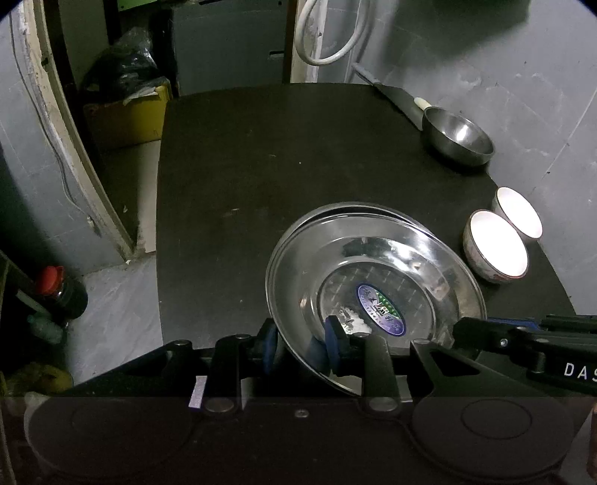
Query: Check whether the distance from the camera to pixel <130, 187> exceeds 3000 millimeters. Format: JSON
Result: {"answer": false}
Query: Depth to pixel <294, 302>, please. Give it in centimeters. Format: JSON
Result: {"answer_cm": 17.5}
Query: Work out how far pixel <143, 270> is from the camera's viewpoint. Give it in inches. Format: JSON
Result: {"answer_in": 40.8}
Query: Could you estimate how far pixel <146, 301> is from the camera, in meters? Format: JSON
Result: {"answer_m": 0.967}
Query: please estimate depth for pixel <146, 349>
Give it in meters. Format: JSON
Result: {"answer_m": 0.867}
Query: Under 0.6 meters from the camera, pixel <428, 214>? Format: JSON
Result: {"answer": true}
